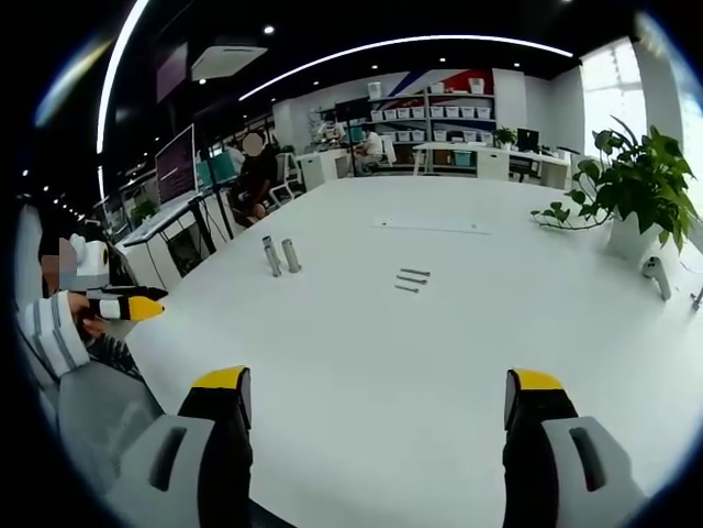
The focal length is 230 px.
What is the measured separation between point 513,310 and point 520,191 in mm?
700

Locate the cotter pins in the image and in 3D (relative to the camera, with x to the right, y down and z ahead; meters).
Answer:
(414, 281), at (0.076, 0.019, 0.369)

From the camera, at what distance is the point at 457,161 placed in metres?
4.17

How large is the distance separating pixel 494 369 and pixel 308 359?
0.22 m

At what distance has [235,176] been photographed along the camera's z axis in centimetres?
160.3

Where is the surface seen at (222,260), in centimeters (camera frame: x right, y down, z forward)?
(-39.4, -2.5, 54.5)

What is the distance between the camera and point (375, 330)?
294 mm

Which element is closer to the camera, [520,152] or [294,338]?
[294,338]

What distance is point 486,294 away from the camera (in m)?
0.32

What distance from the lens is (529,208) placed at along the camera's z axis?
0.59m

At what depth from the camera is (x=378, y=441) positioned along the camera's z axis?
0.17 meters

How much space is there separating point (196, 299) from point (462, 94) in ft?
17.24

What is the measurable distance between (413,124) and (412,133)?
210 mm

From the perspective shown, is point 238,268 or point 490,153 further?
point 490,153

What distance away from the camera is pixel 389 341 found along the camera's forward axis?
27.6 cm

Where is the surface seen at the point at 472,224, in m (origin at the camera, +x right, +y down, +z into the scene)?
(0.257, -0.108, 0.519)

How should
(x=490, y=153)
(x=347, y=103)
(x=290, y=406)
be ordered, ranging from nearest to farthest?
(x=290, y=406) → (x=490, y=153) → (x=347, y=103)

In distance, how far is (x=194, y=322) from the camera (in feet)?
1.12
